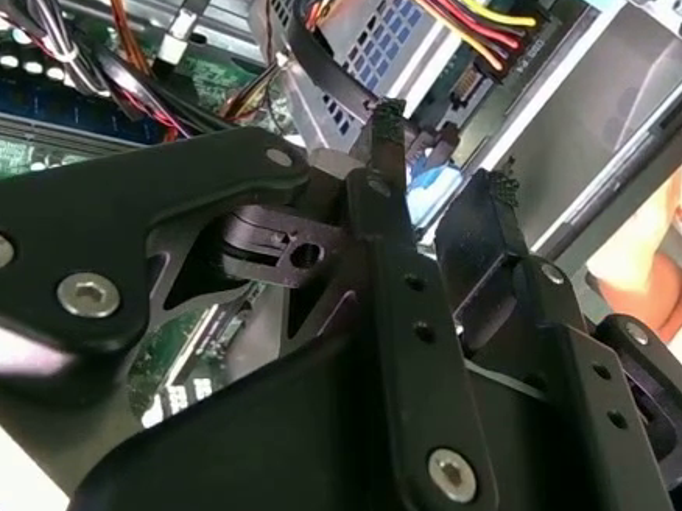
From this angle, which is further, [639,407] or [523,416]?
[639,407]

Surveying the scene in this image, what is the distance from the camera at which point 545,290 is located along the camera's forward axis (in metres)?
0.112

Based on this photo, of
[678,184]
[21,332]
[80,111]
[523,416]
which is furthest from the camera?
[678,184]

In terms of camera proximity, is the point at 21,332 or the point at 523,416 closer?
the point at 21,332

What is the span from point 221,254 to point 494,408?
0.173ft

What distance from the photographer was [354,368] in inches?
3.21

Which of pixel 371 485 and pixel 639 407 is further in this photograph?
pixel 639 407

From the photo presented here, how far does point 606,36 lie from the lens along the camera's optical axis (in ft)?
0.783

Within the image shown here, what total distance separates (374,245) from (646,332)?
61 millimetres

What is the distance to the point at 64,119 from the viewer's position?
10.63 inches

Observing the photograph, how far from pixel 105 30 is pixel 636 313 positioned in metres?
0.605

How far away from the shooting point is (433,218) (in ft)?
0.715

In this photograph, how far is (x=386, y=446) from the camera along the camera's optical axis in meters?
0.066

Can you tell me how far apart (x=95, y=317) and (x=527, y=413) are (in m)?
0.057

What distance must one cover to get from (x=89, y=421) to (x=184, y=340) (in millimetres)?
281

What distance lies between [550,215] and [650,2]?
0.086 meters

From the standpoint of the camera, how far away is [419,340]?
0.080 metres

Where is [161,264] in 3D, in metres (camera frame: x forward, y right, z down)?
(0.092, -0.026, 0.001)

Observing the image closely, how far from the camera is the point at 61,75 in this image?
269 mm

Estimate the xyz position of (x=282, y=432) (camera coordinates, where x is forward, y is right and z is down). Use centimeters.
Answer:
(7.0, -0.6, 1.9)

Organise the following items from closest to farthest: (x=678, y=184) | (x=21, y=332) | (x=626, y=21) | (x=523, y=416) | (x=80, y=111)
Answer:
(x=21, y=332) → (x=523, y=416) → (x=626, y=21) → (x=80, y=111) → (x=678, y=184)

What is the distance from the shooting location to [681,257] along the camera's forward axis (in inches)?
27.18

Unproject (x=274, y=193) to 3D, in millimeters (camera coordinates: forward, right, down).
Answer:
(105, -11, -10)
